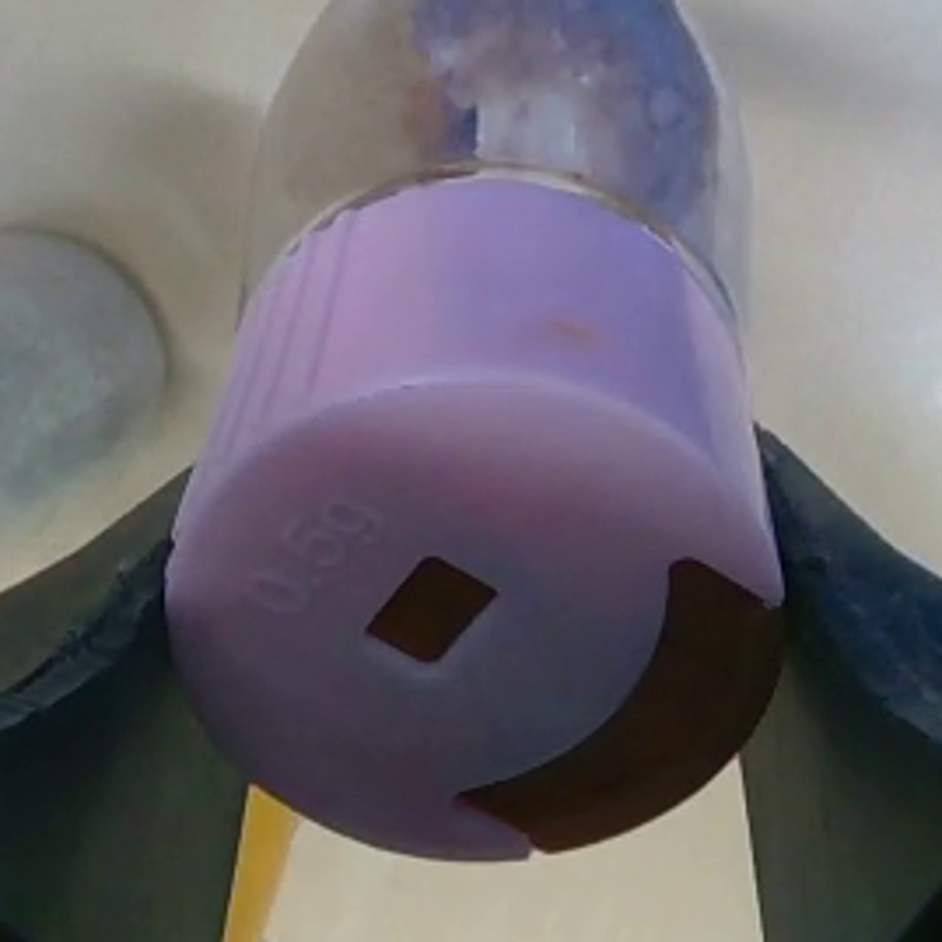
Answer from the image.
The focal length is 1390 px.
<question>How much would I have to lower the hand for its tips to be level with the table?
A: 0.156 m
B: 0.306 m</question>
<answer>A</answer>
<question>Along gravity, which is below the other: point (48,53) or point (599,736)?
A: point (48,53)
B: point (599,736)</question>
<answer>A</answer>
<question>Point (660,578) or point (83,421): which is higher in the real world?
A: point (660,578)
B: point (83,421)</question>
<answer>A</answer>
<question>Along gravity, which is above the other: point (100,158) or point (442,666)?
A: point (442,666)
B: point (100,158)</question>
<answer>A</answer>
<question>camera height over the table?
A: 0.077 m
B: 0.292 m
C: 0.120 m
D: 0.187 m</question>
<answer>B</answer>
